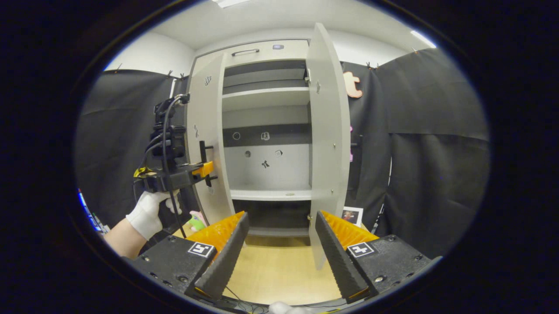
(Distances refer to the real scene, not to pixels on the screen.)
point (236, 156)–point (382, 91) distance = 132 centimetres
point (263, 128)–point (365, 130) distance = 78 centimetres
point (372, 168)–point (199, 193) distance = 120 centimetres
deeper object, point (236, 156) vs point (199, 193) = point (236, 156)
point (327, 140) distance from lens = 29 centimetres
